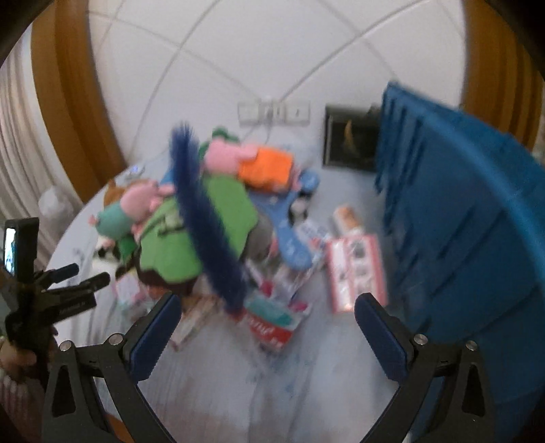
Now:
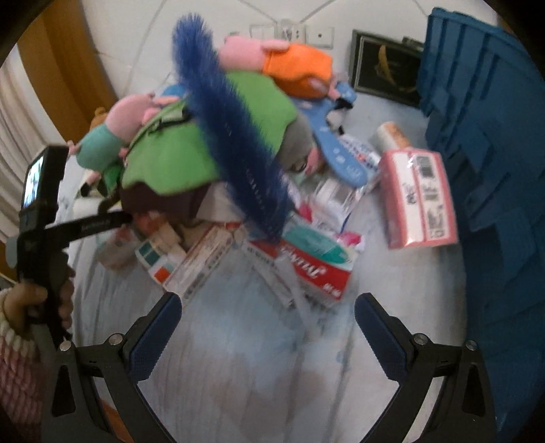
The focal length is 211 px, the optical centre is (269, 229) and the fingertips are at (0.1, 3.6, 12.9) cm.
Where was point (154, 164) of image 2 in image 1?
[163, 259]
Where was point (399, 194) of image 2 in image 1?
[333, 274]
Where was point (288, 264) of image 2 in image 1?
[247, 326]
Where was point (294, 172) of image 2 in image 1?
[259, 259]
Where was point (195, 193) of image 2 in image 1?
[190, 281]
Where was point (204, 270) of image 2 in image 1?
[196, 326]
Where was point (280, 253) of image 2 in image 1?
[241, 319]
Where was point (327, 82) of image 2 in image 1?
[286, 183]
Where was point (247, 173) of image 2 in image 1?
[220, 272]
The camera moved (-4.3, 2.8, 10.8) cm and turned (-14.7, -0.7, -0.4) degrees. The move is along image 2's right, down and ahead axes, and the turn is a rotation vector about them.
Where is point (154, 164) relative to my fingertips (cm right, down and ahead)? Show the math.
Same point in image 1: (163, 259)
Lens distortion: too large to triangulate
Depth ≈ 15.8 cm
Right of the camera ≈ -10.0 cm
Down from the camera ≈ -5.7 cm
From the fingertips = (right, down, depth) - fingertips = (-10.0, -5.7, 15.8) - (0.1, 3.6, 12.9) = (-10.1, -9.3, 2.9) cm
Between the fingers? no
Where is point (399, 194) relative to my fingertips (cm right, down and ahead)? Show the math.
Same point in image 1: (333, 274)
Lens distortion: too large to triangulate
Depth ≈ 19.5 cm
Right of the camera ≈ 14.1 cm
Down from the camera ≈ -3.8 cm
From the fingertips = (right, down, depth) - fingertips = (14.1, -3.8, 19.5) - (0.1, 3.6, 12.9) = (14.0, -7.4, 6.6) cm
Between the fingers? no
